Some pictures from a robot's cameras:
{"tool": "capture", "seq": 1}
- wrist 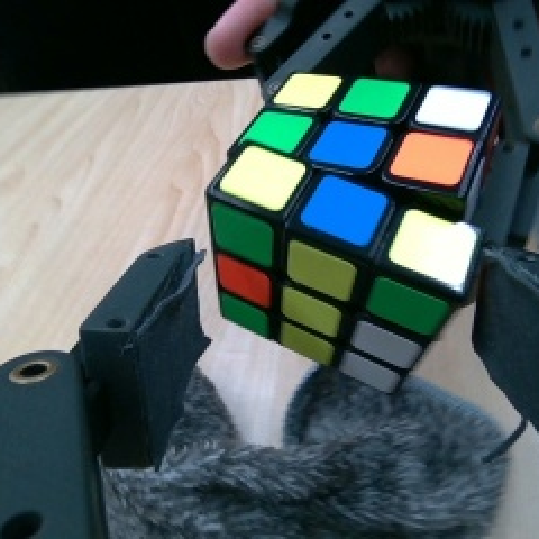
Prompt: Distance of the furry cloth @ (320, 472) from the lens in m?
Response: 0.150 metres

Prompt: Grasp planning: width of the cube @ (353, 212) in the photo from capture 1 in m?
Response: 0.059 metres

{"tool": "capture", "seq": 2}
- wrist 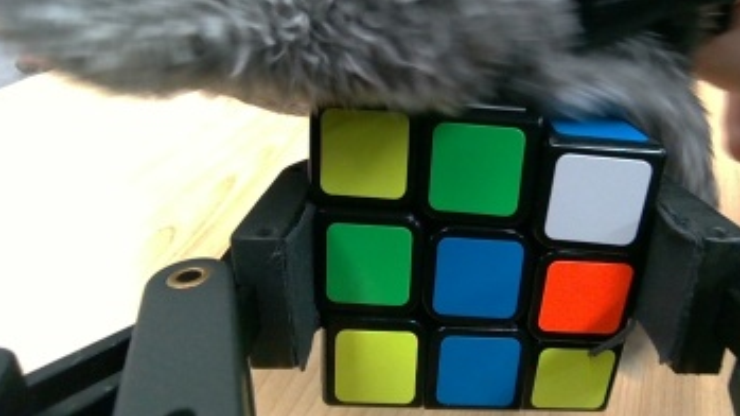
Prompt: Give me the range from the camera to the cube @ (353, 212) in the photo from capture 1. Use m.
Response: 0.108 metres

